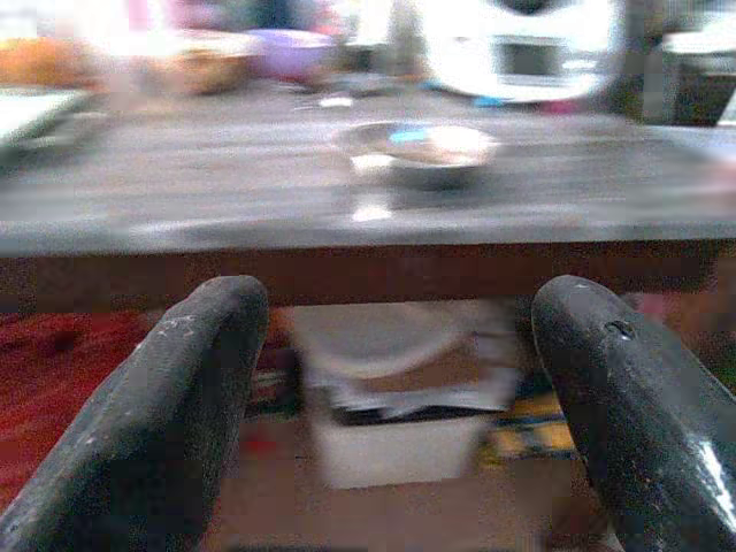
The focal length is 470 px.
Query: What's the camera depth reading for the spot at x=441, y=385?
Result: 84.1 cm
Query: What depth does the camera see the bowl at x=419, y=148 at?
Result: 44.4 cm
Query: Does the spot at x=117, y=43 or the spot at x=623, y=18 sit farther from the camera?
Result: the spot at x=623, y=18
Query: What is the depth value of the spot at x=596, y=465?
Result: 7.4 cm
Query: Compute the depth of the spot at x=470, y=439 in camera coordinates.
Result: 83.9 cm
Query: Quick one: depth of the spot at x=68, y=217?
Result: 33.6 cm
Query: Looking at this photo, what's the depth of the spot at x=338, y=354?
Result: 84.8 cm
